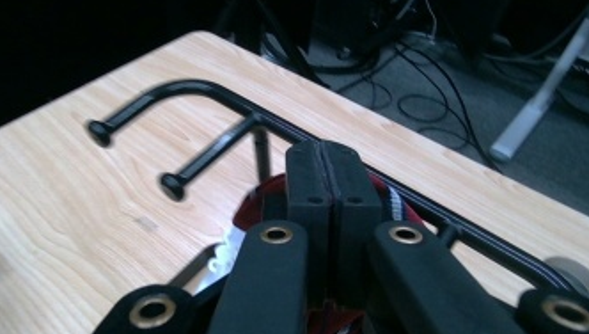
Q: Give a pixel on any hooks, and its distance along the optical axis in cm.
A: [181, 87], 18.0 centimetres
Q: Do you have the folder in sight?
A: no
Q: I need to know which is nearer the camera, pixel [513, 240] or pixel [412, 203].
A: The closer one is pixel [412, 203].
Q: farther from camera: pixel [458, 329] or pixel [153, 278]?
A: Pixel [153, 278], I'd say.
